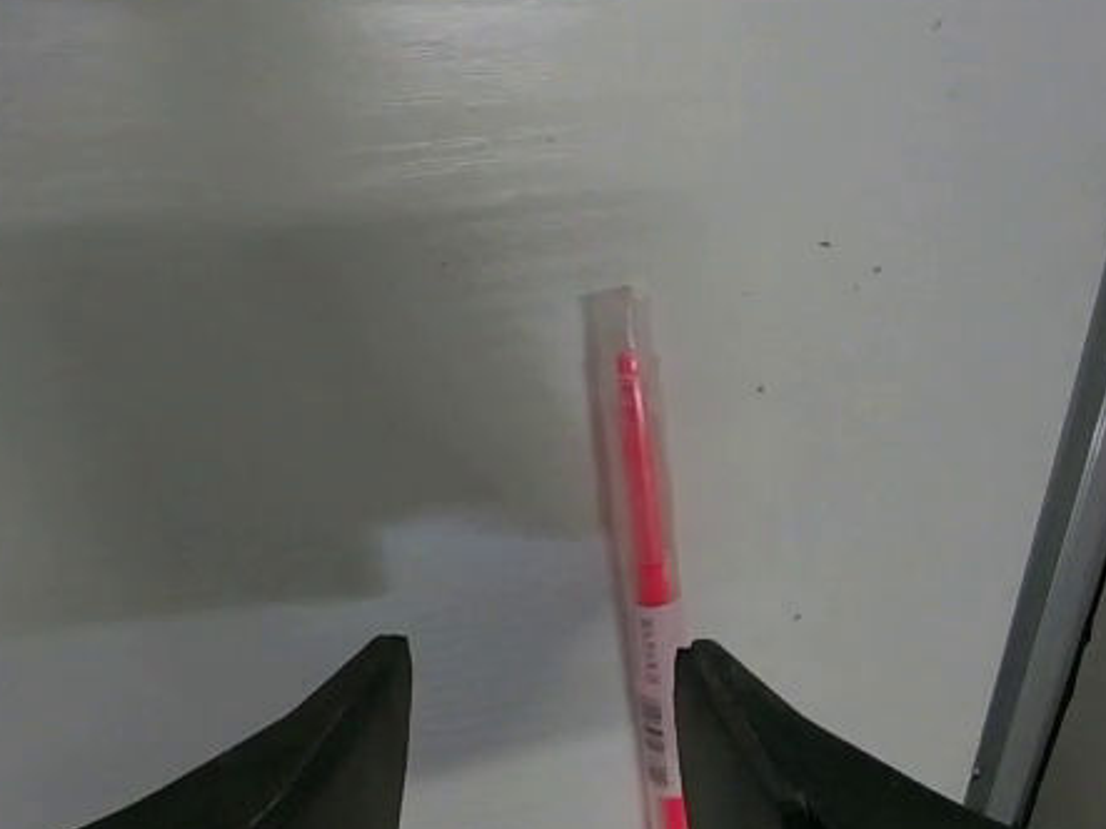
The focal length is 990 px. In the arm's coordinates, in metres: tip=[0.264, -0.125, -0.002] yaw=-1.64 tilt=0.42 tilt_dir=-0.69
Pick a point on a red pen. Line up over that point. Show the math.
Red pen: pixel (622, 345)
Going straight down, the gripper lands at: (512, 584)
Offset right in the image ~ 0.018 m
Offset up in the image ~ 0.040 m
Image right, in the arm's axes = (cos(yaw), sin(yaw)) = (cos(-1.64), sin(-1.64)) = (-0.069, -0.998)
Image up, in the arm's axes = (-sin(yaw), cos(yaw)) = (0.998, -0.069)
Move = offset right * image right + offset up * image up = 0.018 * (-0.069, -0.998) + 0.040 * (0.998, -0.069) = (0.039, -0.021) m
Goal = tip + move = (0.264, -0.125) + (0.039, -0.021) = (0.303, -0.146) m
Length of the move = sqrt(0.039**2 + (-0.021)**2) = 0.044 m
Lined up to begin with (within 0.02 m)? 0.044 >= 0.02, so no
